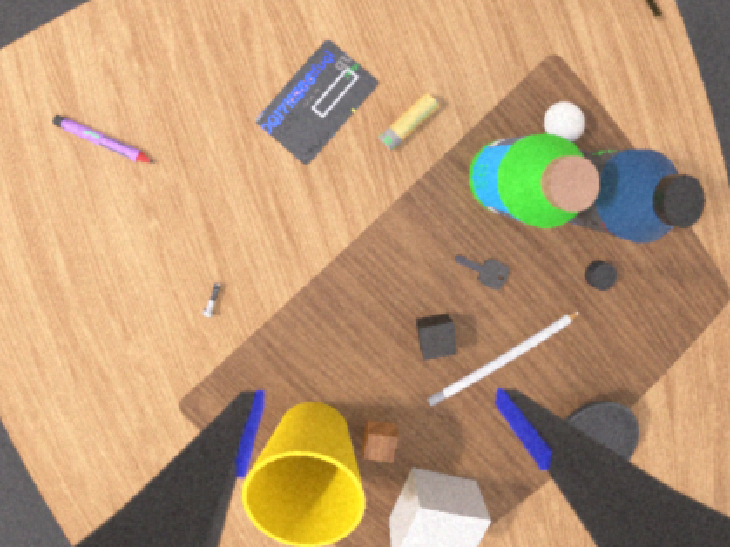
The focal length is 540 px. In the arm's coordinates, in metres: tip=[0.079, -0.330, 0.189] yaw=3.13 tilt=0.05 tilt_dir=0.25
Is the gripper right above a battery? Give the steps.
Battery: pixel (408, 121)
Where the gripper would land: (364, 244)
Error right in the picture ≈ 0.030 m
Error up in the picture ≈ 0.094 m
Picture right, in the arm's axes = (cos(yaw), sin(yaw)) = (cos(3.13), sin(3.13)) = (-1.000, 0.012)
Picture up, in the arm's axes = (-sin(yaw), cos(yaw)) = (-0.012, -1.000)
Move = error right · picture right + error up · picture up = 0.030 · (-1.000, 0.012) + 0.094 · (-0.012, -1.000) = (-0.031, -0.094) m
Goal = tip + move = (0.079, -0.330) + (-0.031, -0.094) = (0.048, -0.424) m
Distance to move = √((-0.031)² + (-0.094)²) = 0.099 m
Lined up (within 0.02 m)? 0.099 ≥ 0.02, so no
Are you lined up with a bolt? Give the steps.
Bolt: pixel (211, 300)
Where the gripper would land: (364, 244)
Error right in the picture ≈ -0.119 m
Error up in the picture ≈ -0.047 m
Picture right, in the arm's axes = (cos(yaw), sin(yaw)) = (cos(3.13), sin(3.13)) = (-1.000, 0.012)
Picture up, in the arm's axes = (-sin(yaw), cos(yaw)) = (-0.012, -1.000)
Move = error right · picture right + error up · picture up = -0.119 · (-1.000, 0.012) + (-0.047) · (-0.012, -1.000) = (0.120, 0.046) m
Goal = tip + move = (0.079, -0.330) + (0.120, 0.046) = (0.199, -0.284) m
Distance to move = √(0.120² + 0.046²) = 0.129 m
Lined up (within 0.02 m)? 0.129 ≥ 0.02, so no
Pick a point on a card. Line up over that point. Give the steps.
Card: pixel (317, 101)
Where the gripper would land: (364, 244)
Error right in the picture ≈ -0.038 m
Error up in the picture ≈ 0.109 m
Picture right, in the arm's axes = (cos(yaw), sin(yaw)) = (cos(3.13), sin(3.13)) = (-1.000, 0.012)
Picture up, in the arm's axes = (-sin(yaw), cos(yaw)) = (-0.012, -1.000)
Move = error right · picture right + error up · picture up = -0.038 · (-1.000, 0.012) + 0.109 · (-0.012, -1.000) = (0.037, -0.109) m
Goal = tip + move = (0.079, -0.330) + (0.037, -0.109) = (0.116, -0.439) m
Distance to move = √(0.037² + (-0.109)²) = 0.115 m
Lined up already (within 0.02 m)? 0.115 ≥ 0.02, so no
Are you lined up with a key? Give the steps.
Key: pixel (486, 272)
Where the gripper would land: (364, 244)
Error right in the picture ≈ 0.097 m
Error up in the picture ≈ -0.021 m
Picture right, in the arm's axes = (cos(yaw), sin(yaw)) = (cos(3.13), sin(3.13)) = (-1.000, 0.012)
Picture up, in the arm's axes = (-sin(yaw), cos(yaw)) = (-0.012, -1.000)
Move = error right · picture right + error up · picture up = 0.097 · (-1.000, 0.012) + (-0.021) · (-0.012, -1.000) = (-0.097, 0.022) m
Goal = tip + move = (0.079, -0.330) + (-0.097, 0.022) = (-0.018, -0.308) m
Distance to move = √((-0.097)² + 0.022²) = 0.099 m
Lined up (within 0.02 m)? 0.099 ≥ 0.02, so no
